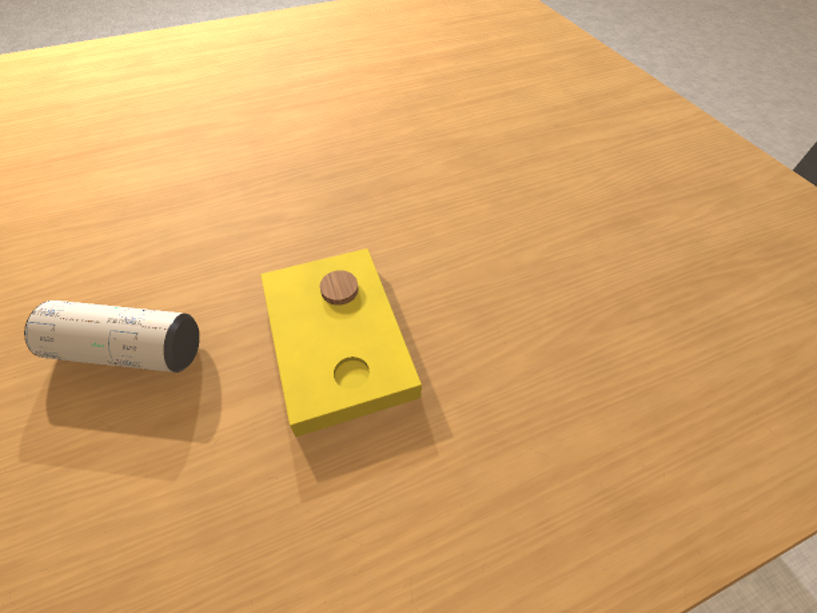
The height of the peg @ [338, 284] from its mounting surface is 0.9 cm.
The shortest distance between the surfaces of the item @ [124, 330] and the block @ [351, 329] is 6.5 cm.
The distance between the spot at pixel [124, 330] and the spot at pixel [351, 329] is 19.2 cm.
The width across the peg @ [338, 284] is 3.6 cm.
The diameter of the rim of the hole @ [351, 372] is 3.1 cm.
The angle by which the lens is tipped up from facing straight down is 36°.
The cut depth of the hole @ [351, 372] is 0.7 cm.
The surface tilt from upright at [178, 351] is 1°.
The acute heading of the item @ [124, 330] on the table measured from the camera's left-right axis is 6°.
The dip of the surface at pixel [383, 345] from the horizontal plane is 0°.
